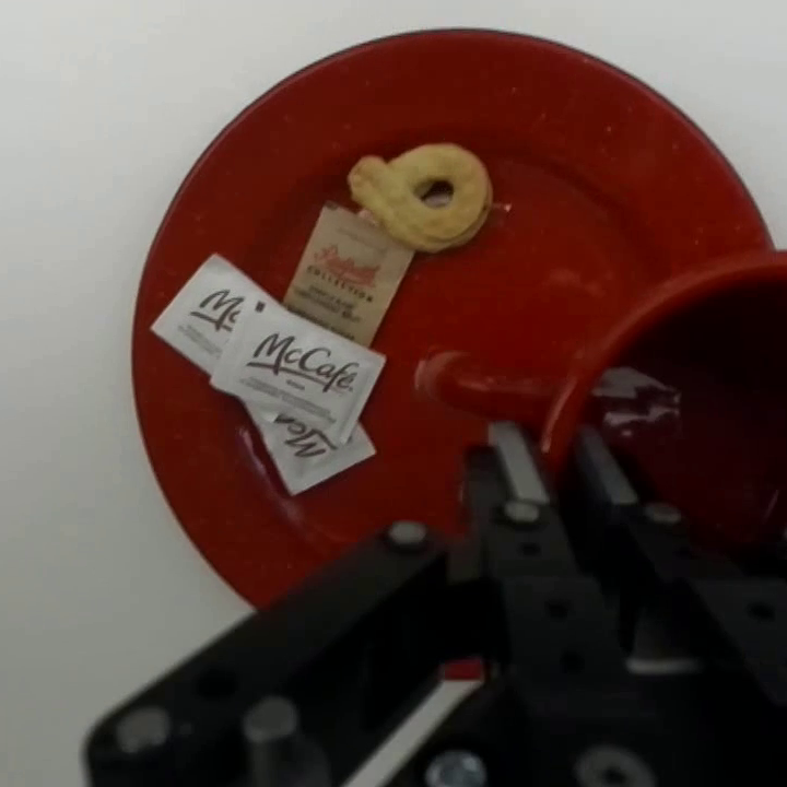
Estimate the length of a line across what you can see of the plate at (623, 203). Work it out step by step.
True span ≈ 24.6 cm
Edge pixels: (163, 490), (623, 73)
Apparent span = sqrt((623 - 163)^2 + (490 - 73)^2) = 621 px
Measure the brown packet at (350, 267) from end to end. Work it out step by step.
True span ≈ 4.7 cm
Edge pixels: (322, 326), (372, 223)
Apparent span = sqrt((372 - 322)^2 + (326 - 223)^2) = 114 px
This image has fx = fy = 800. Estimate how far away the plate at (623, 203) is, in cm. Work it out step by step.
Depth = focal length * true span / apparent span = 800 * 24.6 / 621 = 31.7 cm
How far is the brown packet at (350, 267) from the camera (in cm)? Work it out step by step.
Depth = focal length * true span / apparent span = 800 * 4.7 / 114 = 33.0 cm
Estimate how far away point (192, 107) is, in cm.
32.8
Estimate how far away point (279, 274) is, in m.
0.33
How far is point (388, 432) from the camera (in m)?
0.34
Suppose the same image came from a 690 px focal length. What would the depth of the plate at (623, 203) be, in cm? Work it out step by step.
Depth = focal length * true span / apparent span = 690 * 24.6 / 621 = 27.3 cm
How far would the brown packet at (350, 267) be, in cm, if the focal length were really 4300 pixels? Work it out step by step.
Depth = focal length * true span / apparent span = 4300 * 4.7 / 114 = 177.3 cm
